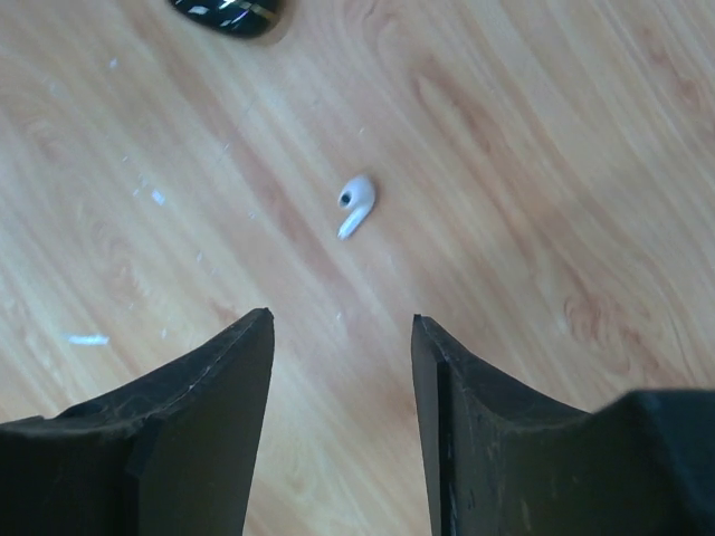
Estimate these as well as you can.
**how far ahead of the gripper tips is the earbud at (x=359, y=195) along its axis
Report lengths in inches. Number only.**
3.3

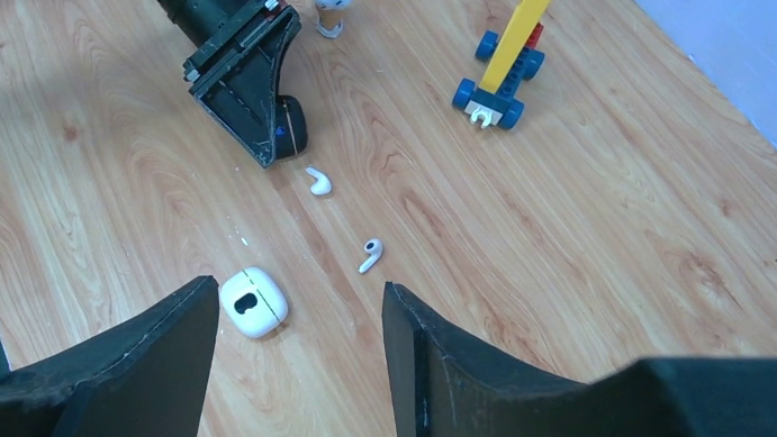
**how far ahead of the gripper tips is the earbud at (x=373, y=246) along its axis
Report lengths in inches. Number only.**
6.7

